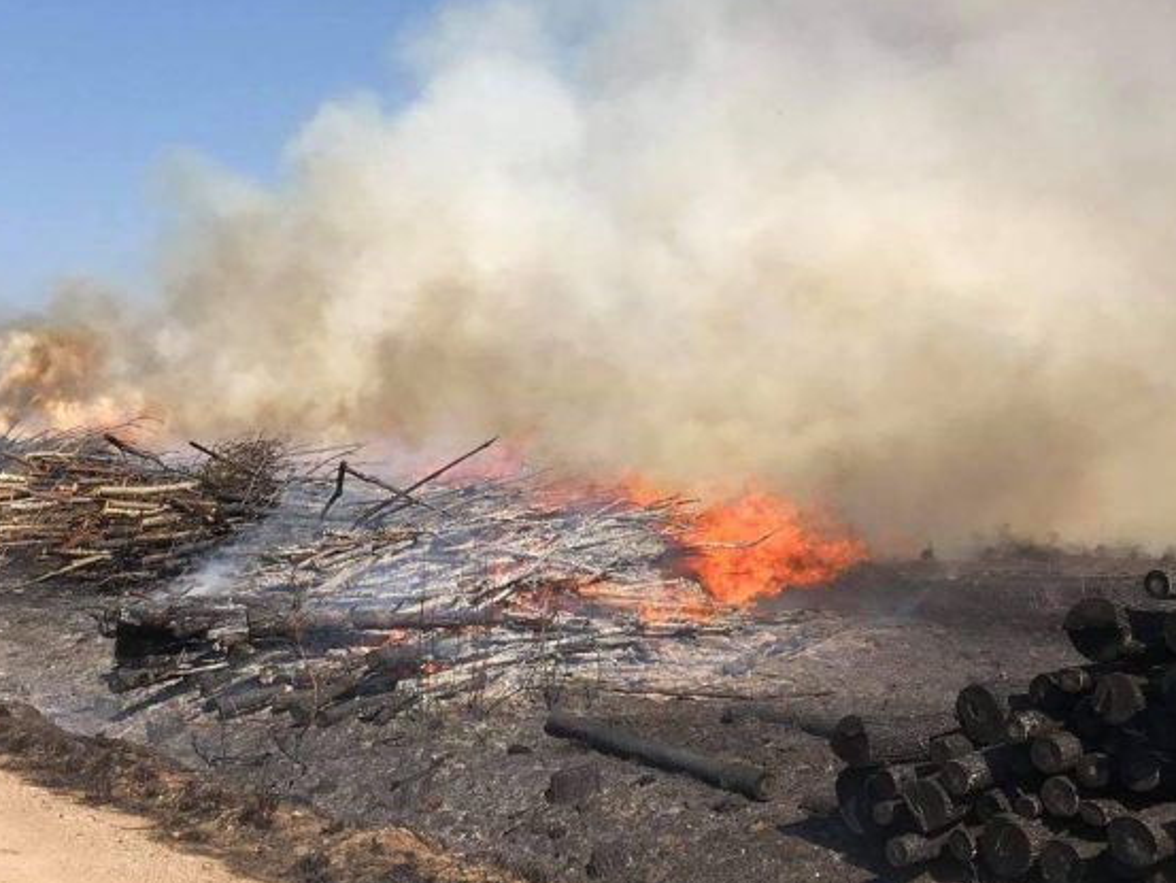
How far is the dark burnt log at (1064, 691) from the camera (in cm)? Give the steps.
Opposite edges: (1026, 691), (1093, 691)
Real size ≈ 33.8 cm
Size in the image = 1093 − 1026 = 67 px
Focal length ≈ 1360 px
Depth = focal length × real size ÷ size in the image = 1360 × 33.8 ÷ 67 = 686.1 cm
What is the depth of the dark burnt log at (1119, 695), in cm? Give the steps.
Opposite edges: (1090, 699), (1147, 699)
Real size ≈ 27.4 cm
Size in the image = 1147 − 1090 = 57 px
Depth = focal length × real size ÷ size in the image = 1360 × 27.4 ÷ 57 = 653.8 cm
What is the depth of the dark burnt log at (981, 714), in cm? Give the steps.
Opposite edges: (980, 682), (980, 745)
Real size ≈ 33.0 cm
Size in the image = 745 − 682 = 63 px
Depth = focal length × real size ÷ size in the image = 1360 × 33.0 ÷ 63 = 712.4 cm
